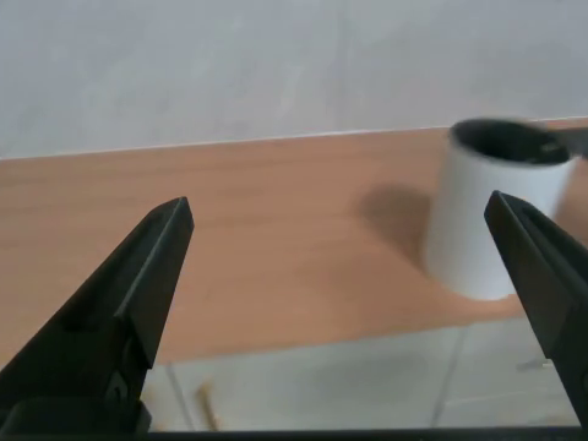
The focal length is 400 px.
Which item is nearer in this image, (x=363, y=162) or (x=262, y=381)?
(x=262, y=381)

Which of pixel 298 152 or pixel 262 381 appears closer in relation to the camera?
pixel 262 381

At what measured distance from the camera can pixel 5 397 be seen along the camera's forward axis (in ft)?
0.216

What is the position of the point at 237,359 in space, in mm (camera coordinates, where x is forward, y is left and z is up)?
(448, 64, -156)

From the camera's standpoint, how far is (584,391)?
0.260 ft

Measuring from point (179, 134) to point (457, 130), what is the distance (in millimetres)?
635

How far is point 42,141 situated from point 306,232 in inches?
25.54

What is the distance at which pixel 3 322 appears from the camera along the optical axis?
501mm

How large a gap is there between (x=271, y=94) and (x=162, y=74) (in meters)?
0.227

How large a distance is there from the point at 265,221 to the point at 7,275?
374 mm

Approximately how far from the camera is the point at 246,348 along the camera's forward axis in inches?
17.70

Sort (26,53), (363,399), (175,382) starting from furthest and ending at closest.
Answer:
1. (26,53)
2. (363,399)
3. (175,382)

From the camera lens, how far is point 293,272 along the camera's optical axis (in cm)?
54.6

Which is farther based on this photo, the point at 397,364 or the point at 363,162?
the point at 363,162

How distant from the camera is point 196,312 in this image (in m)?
0.495

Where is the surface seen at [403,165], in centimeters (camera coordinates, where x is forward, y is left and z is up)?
(79.1, -22.1, 11.0)

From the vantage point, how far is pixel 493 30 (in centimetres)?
85.0

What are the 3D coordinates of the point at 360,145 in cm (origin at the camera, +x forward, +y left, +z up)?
(88.1, -14.9, 16.8)

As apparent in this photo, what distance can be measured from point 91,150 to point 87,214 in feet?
0.915

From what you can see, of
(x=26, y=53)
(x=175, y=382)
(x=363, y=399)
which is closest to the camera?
(x=175, y=382)

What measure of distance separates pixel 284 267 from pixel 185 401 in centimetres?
21.0

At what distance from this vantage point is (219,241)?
0.610 m

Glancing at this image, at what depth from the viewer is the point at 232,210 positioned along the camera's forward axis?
0.678m
